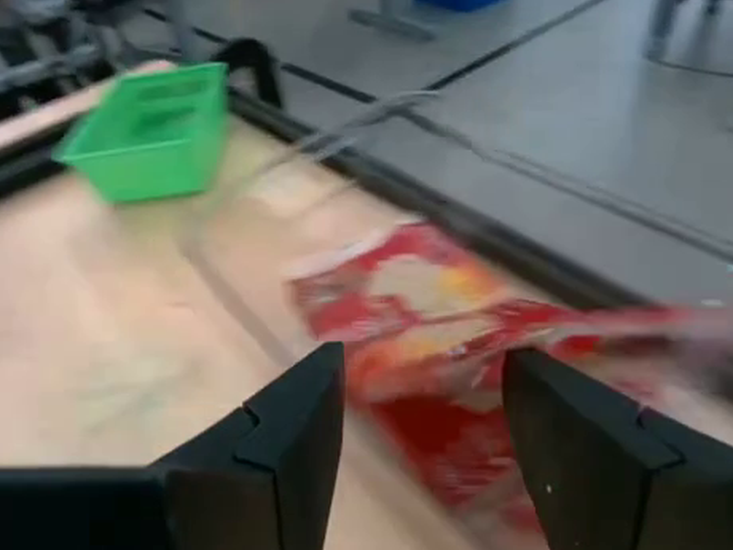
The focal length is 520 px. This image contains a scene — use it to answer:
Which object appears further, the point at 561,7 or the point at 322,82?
the point at 561,7

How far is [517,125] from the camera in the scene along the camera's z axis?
1.963 metres

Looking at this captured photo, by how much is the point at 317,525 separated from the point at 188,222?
375 mm

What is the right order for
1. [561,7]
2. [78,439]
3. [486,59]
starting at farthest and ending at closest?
[561,7] > [486,59] > [78,439]

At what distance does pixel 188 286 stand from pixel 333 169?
0.508 ft

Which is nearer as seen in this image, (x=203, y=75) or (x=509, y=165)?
(x=203, y=75)

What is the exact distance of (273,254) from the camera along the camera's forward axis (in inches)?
14.90

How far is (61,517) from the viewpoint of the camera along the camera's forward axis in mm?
36

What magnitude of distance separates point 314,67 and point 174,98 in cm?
225.8

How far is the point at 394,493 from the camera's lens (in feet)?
0.789

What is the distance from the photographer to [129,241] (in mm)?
414

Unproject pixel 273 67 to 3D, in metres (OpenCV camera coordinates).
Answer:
(-0.108, -0.241, 0.597)

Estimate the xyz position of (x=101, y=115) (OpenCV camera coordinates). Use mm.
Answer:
(-245, -147, 474)

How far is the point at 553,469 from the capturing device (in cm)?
8.2

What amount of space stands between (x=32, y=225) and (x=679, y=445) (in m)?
0.514

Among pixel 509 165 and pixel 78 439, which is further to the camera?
pixel 509 165

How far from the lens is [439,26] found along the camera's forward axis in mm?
2767

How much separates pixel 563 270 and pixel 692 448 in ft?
0.816

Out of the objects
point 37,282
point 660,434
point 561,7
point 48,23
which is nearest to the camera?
point 660,434

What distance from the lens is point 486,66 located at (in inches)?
92.75

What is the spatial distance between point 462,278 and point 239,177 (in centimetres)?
26.4

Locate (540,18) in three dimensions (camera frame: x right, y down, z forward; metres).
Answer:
(0.908, -1.335, 2.645)

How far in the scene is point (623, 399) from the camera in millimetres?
77
